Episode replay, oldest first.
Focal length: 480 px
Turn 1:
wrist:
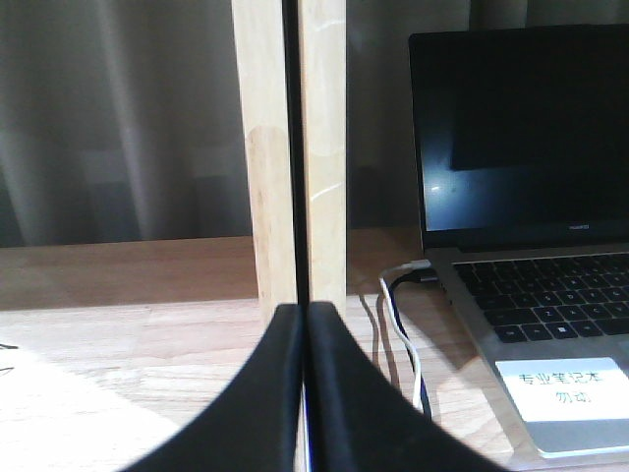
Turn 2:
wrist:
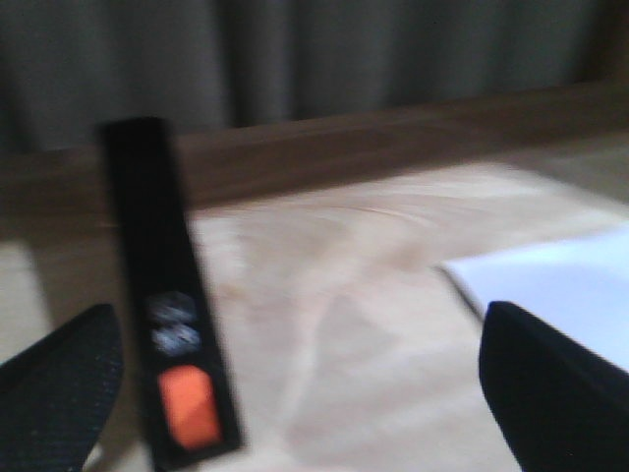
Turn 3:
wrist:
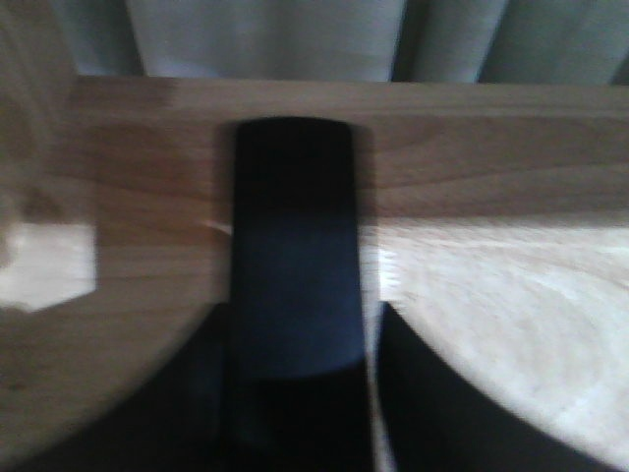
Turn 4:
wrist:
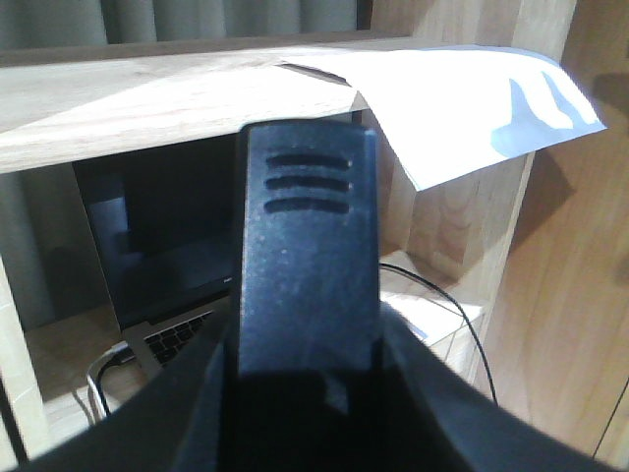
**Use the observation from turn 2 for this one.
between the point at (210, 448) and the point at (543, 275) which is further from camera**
The point at (543, 275) is deeper.

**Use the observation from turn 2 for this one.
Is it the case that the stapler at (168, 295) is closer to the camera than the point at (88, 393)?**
no

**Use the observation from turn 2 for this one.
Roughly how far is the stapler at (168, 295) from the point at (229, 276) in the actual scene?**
It comes to 0.082 m.

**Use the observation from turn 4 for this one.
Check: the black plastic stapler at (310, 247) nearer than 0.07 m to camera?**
no

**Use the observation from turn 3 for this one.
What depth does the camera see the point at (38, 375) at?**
0.167 m.

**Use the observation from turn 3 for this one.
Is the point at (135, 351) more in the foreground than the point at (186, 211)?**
yes

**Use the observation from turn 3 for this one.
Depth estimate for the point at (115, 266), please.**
The depth is 0.191 m.

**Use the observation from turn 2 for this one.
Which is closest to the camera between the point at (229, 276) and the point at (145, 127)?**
The point at (145, 127) is the nearer one.

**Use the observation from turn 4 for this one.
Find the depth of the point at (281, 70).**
0.442 m from the camera.

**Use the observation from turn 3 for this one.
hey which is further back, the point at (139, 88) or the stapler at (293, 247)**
The point at (139, 88) is the more distant one.

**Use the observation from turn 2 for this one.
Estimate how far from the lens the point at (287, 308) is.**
Around 0.265 m.

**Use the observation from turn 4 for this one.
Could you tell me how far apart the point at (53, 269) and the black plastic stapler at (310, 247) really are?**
Roughly 0.656 m.

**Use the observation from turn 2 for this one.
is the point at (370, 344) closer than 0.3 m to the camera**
yes

